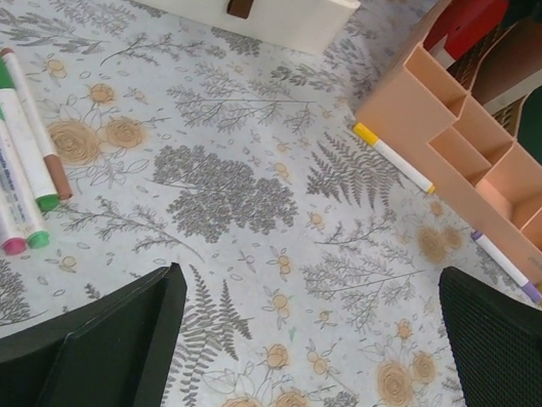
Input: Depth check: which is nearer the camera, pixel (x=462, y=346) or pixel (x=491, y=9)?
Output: pixel (x=462, y=346)
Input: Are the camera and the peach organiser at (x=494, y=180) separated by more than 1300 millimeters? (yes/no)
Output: No.
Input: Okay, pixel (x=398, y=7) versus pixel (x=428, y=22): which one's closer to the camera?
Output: pixel (x=428, y=22)
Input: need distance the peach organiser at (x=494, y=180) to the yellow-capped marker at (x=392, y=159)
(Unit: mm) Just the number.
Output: 151
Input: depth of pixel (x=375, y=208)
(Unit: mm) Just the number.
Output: 462
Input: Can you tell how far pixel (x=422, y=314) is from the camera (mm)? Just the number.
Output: 424
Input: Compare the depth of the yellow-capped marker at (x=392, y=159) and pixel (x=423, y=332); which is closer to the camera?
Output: pixel (x=423, y=332)
